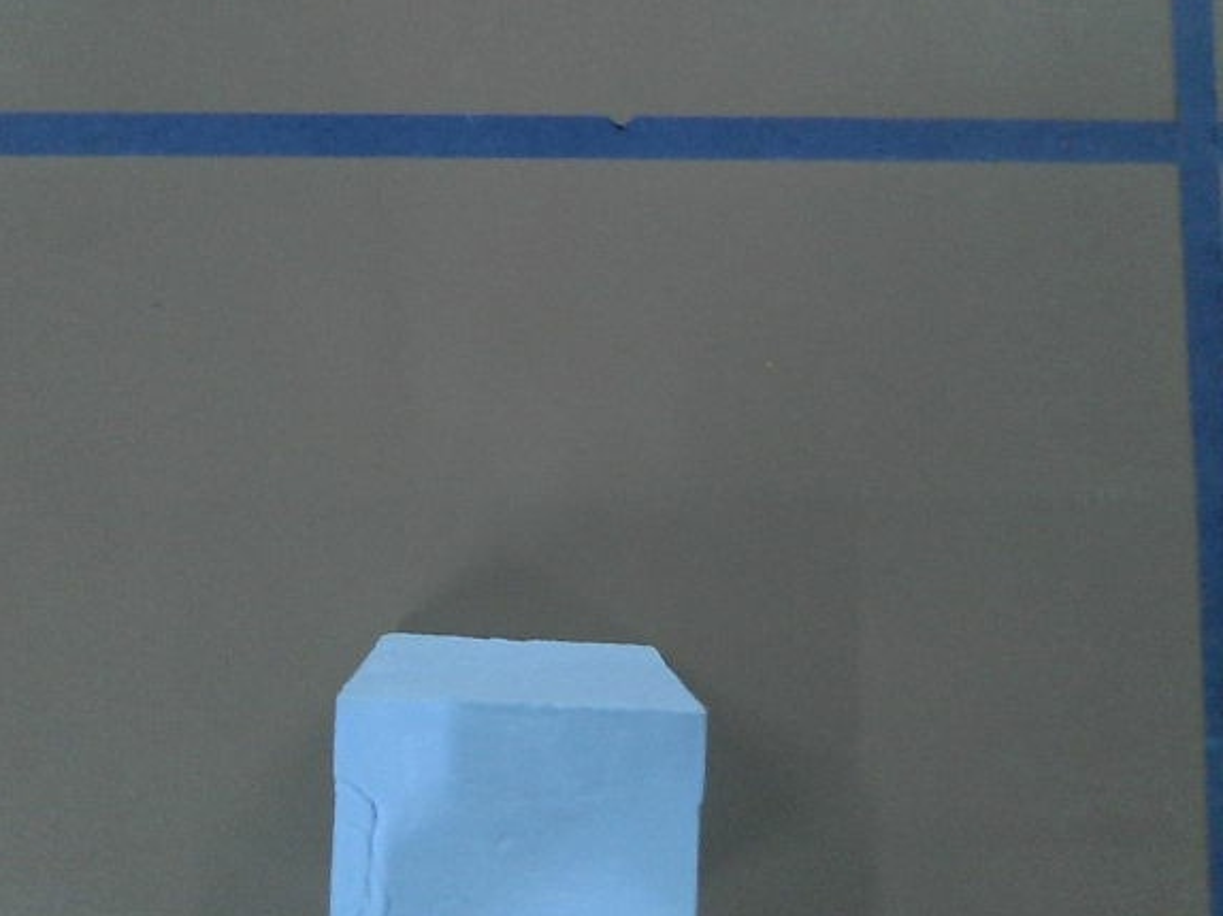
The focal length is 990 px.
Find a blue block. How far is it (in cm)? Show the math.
Location: (520, 778)
Endpoints: (338, 793), (700, 804)
Size in pixels = sqrt((700 - 338)^2 + (804 - 793)^2) = 362 px
True size ≈ 5.7 cm
Distance = focal length * true size / size in pixels = 990 * 5.7 / 362 = 15.6 cm
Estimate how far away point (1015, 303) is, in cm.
22.9
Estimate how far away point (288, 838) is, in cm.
22.1
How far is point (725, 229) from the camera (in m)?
0.23
